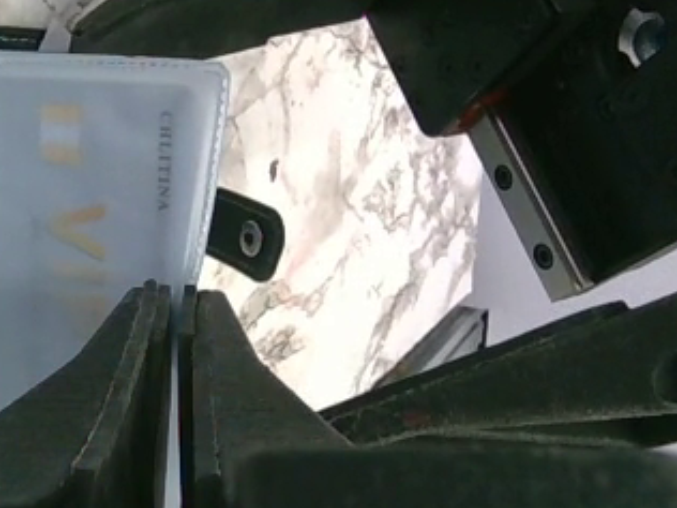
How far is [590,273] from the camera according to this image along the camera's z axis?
7.49 inches

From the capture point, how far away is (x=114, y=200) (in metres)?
0.162

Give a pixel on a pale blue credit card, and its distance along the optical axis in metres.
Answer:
(61,215), 0.160 metres

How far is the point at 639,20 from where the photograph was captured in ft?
0.556

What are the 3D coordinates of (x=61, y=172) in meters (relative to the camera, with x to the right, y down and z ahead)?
(-0.054, -0.016, 0.159)

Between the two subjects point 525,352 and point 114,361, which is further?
point 525,352

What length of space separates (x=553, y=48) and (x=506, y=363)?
0.258 feet

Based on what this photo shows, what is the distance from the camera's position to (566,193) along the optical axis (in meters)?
0.194

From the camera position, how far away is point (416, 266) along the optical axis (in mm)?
577

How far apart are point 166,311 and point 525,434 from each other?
6.8 centimetres

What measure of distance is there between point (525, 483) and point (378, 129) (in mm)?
427

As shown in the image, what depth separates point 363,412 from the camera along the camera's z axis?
0.141m

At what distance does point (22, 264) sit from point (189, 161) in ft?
0.128

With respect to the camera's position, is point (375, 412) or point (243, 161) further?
point (243, 161)

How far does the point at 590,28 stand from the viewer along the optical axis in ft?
0.585

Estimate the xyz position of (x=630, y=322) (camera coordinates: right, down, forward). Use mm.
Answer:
(42, 10, 130)

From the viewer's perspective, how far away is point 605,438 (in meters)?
0.161

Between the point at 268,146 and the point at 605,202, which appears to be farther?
the point at 268,146
